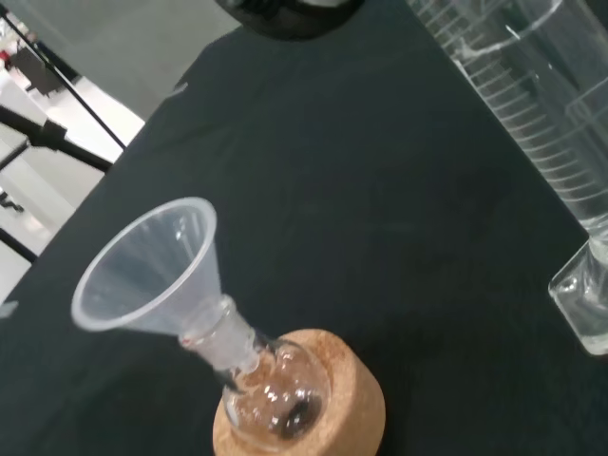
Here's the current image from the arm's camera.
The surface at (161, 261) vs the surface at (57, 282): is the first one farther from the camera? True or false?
false
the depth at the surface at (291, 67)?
about 0.676 metres
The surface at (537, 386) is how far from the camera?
about 0.243 metres
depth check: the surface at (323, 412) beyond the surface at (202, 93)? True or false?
false
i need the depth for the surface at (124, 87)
about 2.178 metres
